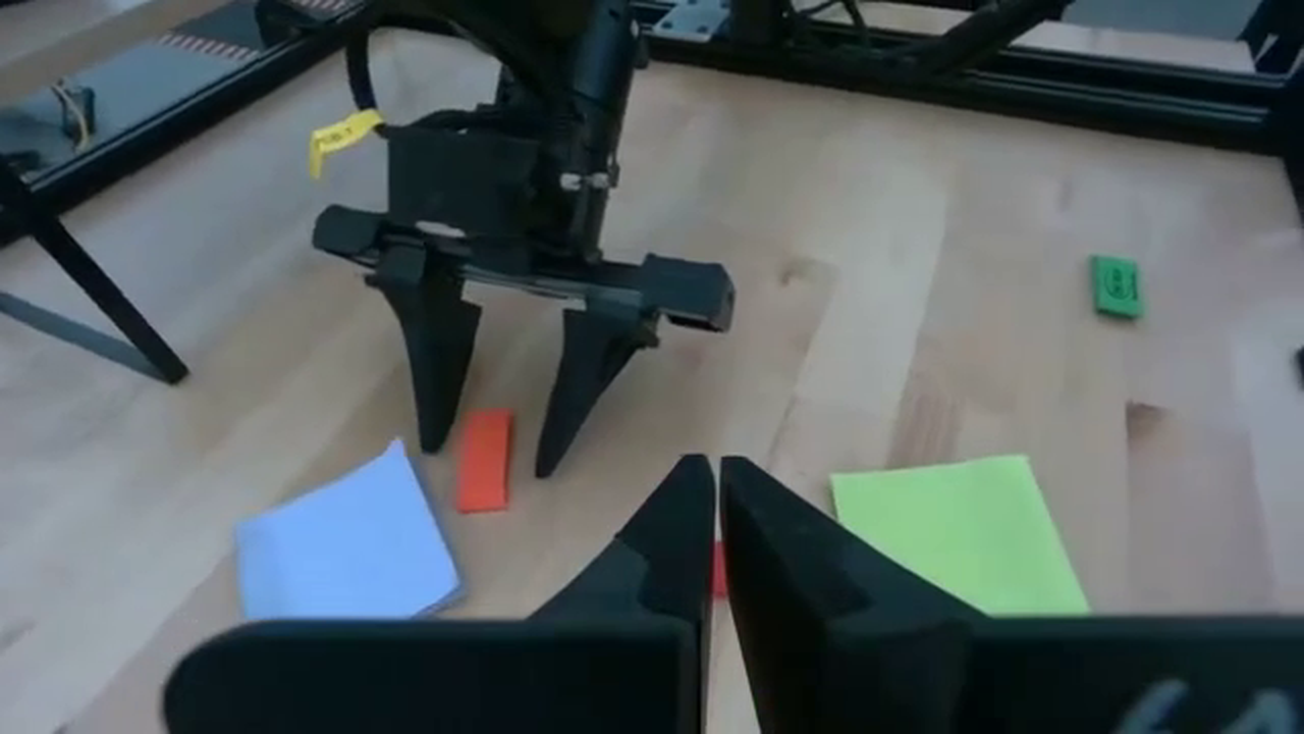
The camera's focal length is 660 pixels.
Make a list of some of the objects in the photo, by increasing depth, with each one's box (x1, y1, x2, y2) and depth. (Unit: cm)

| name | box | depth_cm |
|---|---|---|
| green sticky note | [833, 457, 1090, 616] | 24.3 |
| blue sticky note | [236, 440, 460, 620] | 25.9 |
| green block | [1092, 255, 1145, 320] | 33.8 |

